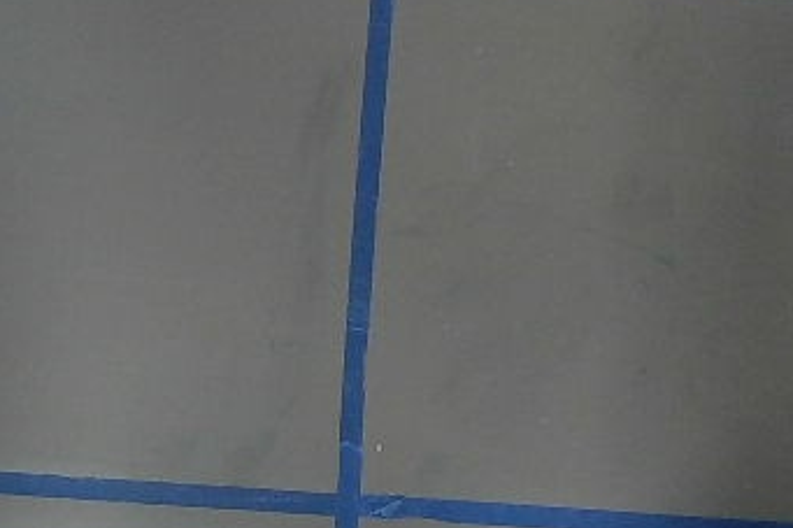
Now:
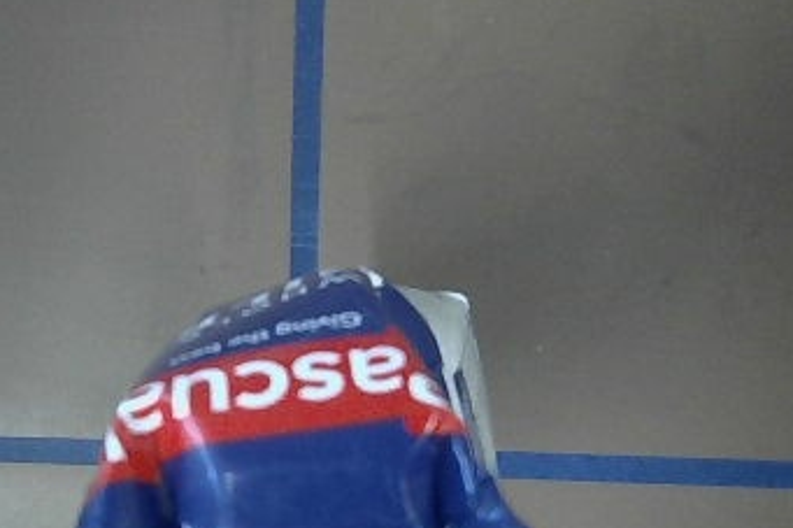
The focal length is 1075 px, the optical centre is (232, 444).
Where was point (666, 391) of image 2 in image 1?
[643, 460]
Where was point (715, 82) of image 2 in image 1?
[680, 221]
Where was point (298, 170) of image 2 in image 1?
[355, 269]
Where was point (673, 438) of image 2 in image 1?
[649, 498]
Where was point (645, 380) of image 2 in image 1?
[627, 450]
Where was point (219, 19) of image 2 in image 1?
[298, 148]
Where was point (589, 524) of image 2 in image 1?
out of view
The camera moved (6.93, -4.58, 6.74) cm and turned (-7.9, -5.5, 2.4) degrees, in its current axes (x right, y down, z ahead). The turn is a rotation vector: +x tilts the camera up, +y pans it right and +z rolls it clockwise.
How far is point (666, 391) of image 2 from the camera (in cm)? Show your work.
In image 1: (643, 460)
Lens distortion: small
Corrected for the turn = (643, 460) rotated by (7.9, 5.5, -2.4) degrees = (768, 288)
Shift in y = 288 - 391 = -103 px
Pixels from centre = 288 - 444 = -156 px
Depth = (focal length · move down - pixels from centre · move ahead) / shift = (1075 · (-4.58) - (-156) · 6.74) / (-103) = (-4923.5 - (-1051.44)) / (-103) = -3872.06 / (-103) = 37.6 cm
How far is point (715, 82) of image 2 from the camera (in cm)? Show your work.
In image 1: (680, 221)
Lens distortion: small
Corrected for the turn = (680, 221) rotated by (7.9, 5.5, -2.4) degrees = (815, 23)
Shift in x = 815 - 715 = 100 px
Pixels from centre = 815 - 232 = 583 px
Depth = (focal length · move right - pixels from centre · move ahead) / shift = (1075 · 6.93 - 583 · 6.74) / 100 = (7449.75 - 3929.42) / 100 = 3520.33 / 100 = 35.2 cm
